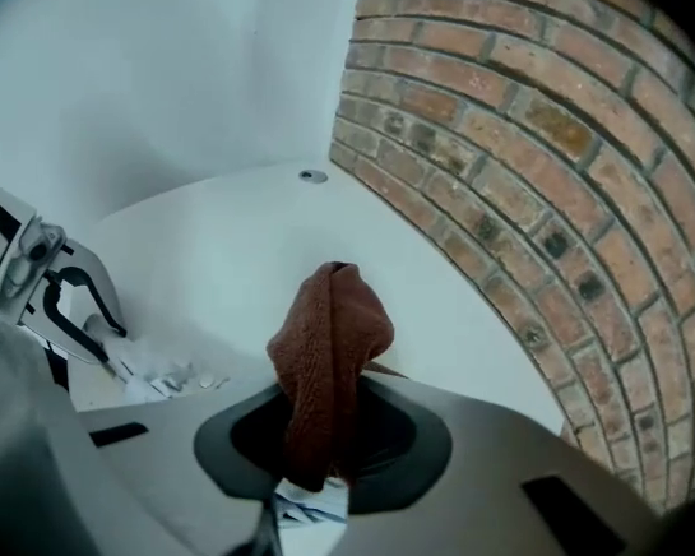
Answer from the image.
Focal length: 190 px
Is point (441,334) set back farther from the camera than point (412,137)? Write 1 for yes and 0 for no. 0
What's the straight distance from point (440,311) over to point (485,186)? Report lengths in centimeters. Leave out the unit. 19.9
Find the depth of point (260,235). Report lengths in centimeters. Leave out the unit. 28.2
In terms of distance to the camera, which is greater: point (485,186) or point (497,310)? point (497,310)
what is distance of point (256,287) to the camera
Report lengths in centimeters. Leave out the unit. 23.1
